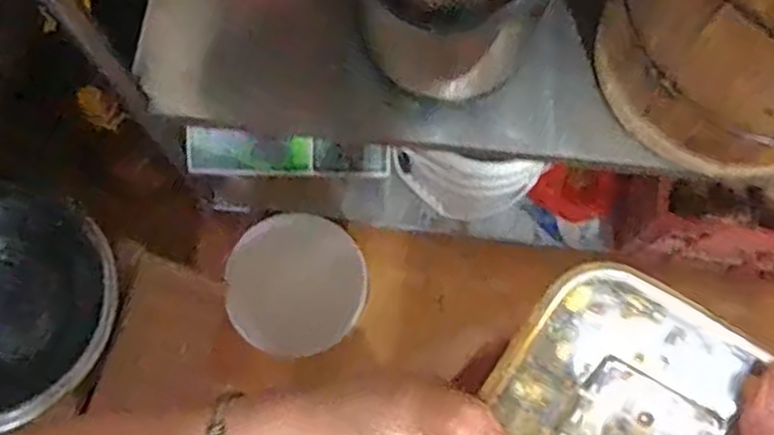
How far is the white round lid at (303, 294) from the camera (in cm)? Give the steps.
Edges: (223, 276), (367, 276)
True size ≈ 27.1 cm
Apparent size = 367 − 223 = 144 px
Focal length ≈ 700 px
Depth = focal length × true size ÷ apparent size = 700 × 27.1 ÷ 144 = 131.7 cm
